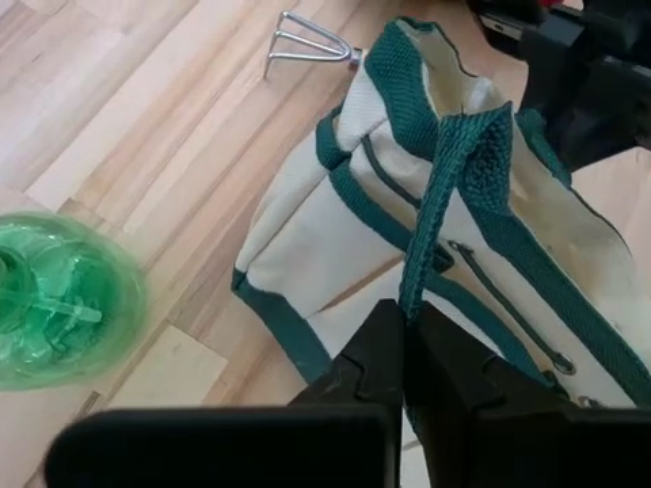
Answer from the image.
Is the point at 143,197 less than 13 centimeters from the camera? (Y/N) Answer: N
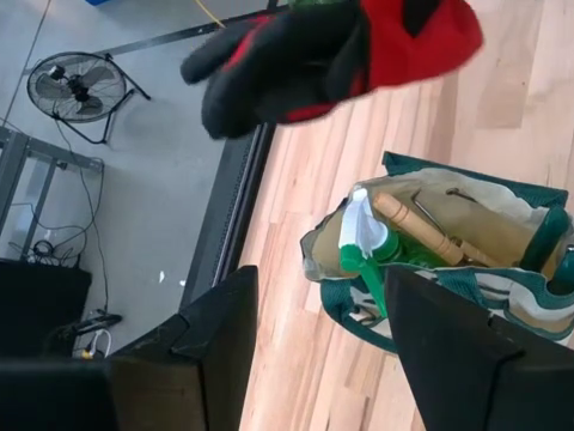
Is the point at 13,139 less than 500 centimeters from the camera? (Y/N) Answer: Y
